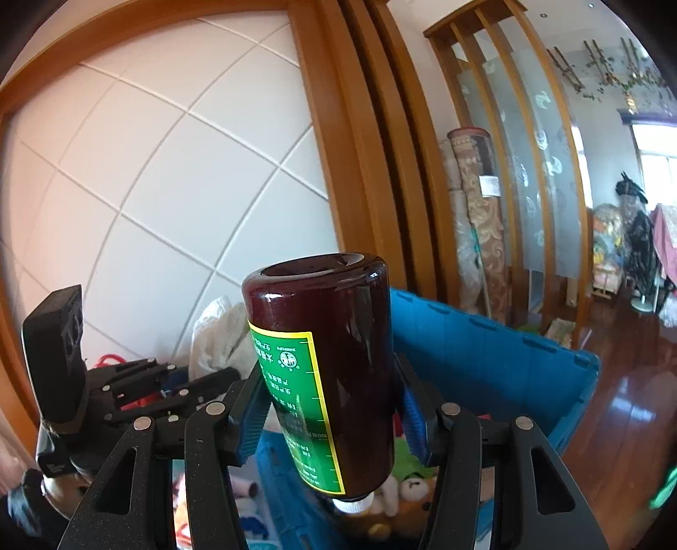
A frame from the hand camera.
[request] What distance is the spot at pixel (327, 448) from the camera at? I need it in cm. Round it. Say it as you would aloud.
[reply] nine centimetres
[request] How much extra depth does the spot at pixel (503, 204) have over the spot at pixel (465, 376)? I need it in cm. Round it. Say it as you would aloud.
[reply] sixty-one centimetres
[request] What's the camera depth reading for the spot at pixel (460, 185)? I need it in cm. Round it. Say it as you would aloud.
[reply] one hundred one centimetres
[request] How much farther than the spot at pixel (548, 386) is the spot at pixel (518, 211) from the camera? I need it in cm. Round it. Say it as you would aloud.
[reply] eighty-one centimetres
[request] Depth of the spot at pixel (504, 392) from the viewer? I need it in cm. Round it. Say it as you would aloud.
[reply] thirty-six centimetres
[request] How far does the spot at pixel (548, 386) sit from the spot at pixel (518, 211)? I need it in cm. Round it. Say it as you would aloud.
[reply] one hundred seventeen centimetres
